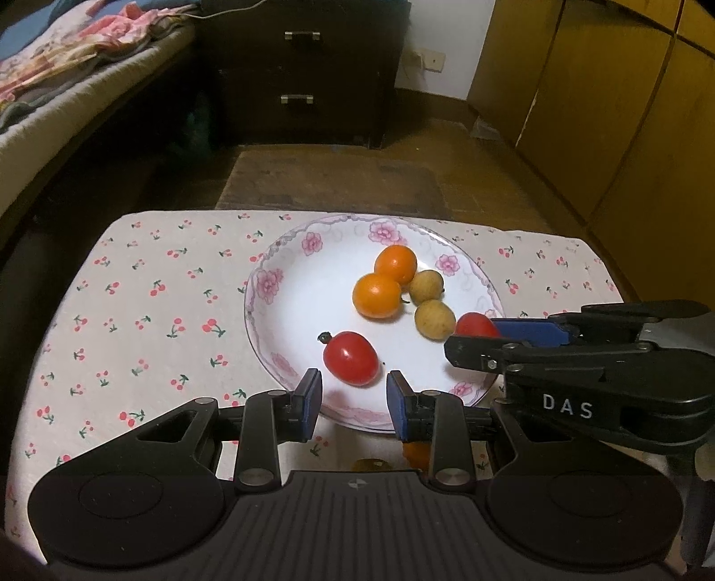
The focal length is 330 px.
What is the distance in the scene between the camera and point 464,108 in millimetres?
1239

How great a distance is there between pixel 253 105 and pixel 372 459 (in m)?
0.954

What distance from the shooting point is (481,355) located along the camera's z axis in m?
0.163

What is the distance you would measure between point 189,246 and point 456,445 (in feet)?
0.926

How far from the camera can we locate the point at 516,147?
0.967 metres

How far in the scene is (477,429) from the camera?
0.089 meters

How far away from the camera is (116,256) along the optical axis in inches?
10.01

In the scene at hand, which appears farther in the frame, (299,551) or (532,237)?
(532,237)

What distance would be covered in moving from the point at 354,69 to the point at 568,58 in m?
0.637

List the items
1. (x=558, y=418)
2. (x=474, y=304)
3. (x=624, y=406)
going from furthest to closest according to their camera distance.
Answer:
(x=474, y=304)
(x=558, y=418)
(x=624, y=406)

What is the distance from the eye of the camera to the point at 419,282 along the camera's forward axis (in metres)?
0.246

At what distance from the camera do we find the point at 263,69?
721 millimetres

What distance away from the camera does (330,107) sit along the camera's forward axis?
858 mm

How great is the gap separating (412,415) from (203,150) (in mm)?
948

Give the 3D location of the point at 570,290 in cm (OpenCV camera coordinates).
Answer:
(23.1, -1.2, 30.8)

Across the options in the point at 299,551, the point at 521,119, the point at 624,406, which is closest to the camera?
the point at 299,551

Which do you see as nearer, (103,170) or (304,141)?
(103,170)

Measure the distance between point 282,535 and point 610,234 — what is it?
896mm

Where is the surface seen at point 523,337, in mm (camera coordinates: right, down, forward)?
(99, 21, 182)

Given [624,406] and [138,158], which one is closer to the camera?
[624,406]

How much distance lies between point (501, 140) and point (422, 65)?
450 millimetres

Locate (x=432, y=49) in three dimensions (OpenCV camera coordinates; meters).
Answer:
(0.303, -1.010, 1.036)

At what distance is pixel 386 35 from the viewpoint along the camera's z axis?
69.0cm
